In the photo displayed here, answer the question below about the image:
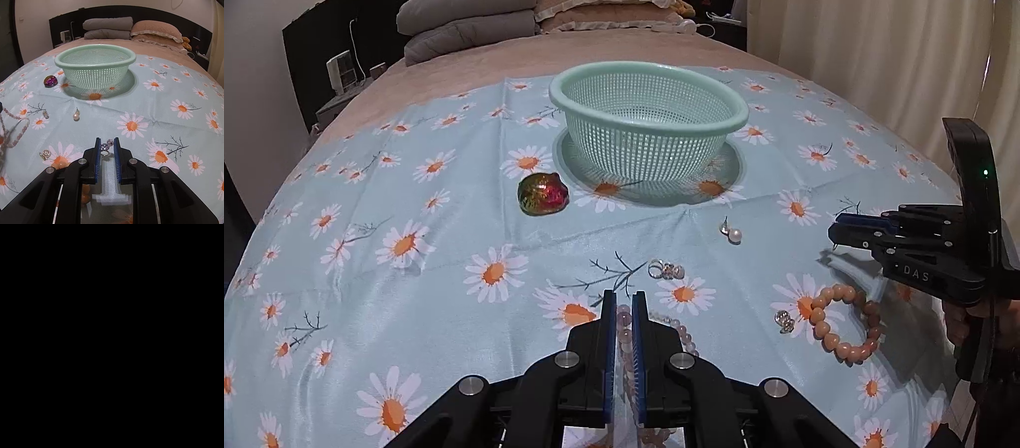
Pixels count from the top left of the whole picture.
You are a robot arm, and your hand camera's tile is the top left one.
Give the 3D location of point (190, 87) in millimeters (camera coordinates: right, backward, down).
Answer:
(267, -280, -85)

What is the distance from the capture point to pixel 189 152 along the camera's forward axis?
13.7 cm

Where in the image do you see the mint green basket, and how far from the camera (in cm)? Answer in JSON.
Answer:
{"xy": [95, 57], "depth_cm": 33.0}

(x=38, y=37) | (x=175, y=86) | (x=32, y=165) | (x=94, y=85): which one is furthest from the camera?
(x=38, y=37)

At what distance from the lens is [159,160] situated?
13.2 cm

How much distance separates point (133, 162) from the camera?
7.5 cm

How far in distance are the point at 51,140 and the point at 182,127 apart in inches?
9.42

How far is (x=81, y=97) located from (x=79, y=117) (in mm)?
58

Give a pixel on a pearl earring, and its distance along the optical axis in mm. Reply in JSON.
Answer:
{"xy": [76, 116], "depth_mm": 184}

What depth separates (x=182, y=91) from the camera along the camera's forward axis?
0.256 m

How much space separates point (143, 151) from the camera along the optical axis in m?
0.145

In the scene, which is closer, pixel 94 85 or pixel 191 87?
pixel 94 85

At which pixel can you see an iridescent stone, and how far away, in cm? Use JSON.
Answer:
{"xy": [50, 81], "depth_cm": 25.8}

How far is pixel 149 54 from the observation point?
516 millimetres

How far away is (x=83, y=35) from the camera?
4.652ft

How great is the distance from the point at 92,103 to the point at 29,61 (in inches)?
79.16

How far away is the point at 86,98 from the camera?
22.3 cm

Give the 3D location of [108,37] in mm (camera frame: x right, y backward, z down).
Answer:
(-23, -1067, -923)

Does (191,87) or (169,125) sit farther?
(191,87)

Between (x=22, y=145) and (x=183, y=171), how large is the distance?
27.5cm
